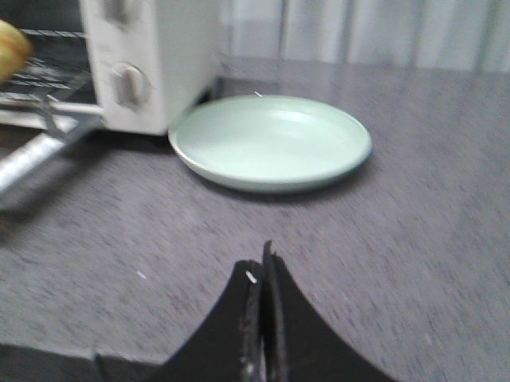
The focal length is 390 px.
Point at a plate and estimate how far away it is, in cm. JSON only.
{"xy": [253, 143], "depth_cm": 42.2}
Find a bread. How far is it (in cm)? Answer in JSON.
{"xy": [14, 45], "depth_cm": 37.3}
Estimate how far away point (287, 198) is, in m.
0.341
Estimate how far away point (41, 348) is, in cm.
21.5
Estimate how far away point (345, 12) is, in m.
0.673
